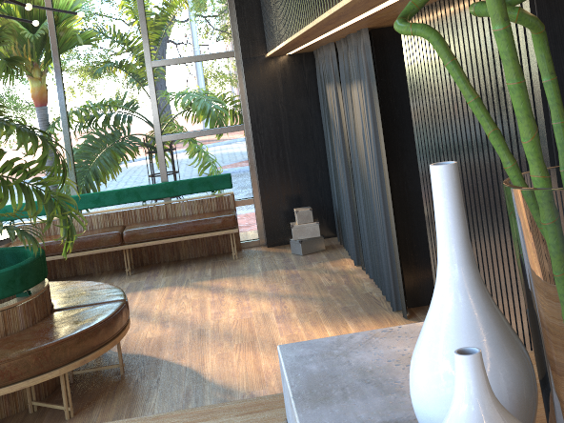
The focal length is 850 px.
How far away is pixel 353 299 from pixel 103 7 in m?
4.43

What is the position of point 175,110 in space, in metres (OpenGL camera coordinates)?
(-1.16, 1.10, -9.17)

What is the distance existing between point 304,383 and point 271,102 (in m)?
7.63

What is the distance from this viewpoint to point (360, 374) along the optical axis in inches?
60.1

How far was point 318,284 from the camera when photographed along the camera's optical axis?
24.0 feet

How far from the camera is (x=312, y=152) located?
913cm

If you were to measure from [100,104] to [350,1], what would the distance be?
6064 millimetres

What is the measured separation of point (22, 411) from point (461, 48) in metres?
3.36

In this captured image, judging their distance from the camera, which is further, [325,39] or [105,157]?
[105,157]

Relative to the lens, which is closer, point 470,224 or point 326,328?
point 470,224

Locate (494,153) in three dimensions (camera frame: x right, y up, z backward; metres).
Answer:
(0.92, 0.25, -3.65)

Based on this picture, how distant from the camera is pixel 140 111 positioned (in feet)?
30.0

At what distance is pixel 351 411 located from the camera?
137 centimetres

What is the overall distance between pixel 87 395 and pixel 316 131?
4.51 m

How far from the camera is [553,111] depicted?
1.07 metres

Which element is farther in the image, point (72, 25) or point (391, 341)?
point (72, 25)

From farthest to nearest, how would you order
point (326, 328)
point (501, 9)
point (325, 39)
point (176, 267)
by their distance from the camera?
point (176, 267)
point (325, 39)
point (326, 328)
point (501, 9)

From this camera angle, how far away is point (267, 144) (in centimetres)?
907

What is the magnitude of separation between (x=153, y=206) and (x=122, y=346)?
9.86 feet

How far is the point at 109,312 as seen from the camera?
5354mm

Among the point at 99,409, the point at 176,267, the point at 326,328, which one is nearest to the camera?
the point at 99,409

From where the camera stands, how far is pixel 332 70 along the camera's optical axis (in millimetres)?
7487

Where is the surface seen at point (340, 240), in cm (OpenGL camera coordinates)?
(60, -29, -879)
